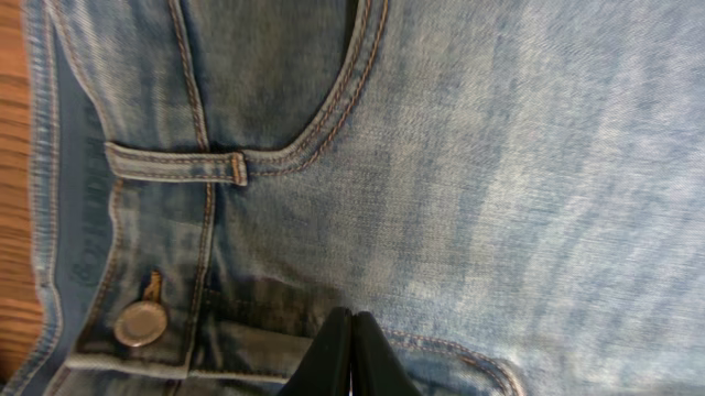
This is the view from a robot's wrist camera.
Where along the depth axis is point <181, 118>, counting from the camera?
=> approx. 13.3 cm
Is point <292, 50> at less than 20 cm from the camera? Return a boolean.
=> true
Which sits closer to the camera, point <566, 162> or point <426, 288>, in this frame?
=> point <566, 162>
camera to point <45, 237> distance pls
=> approx. 15.5 cm
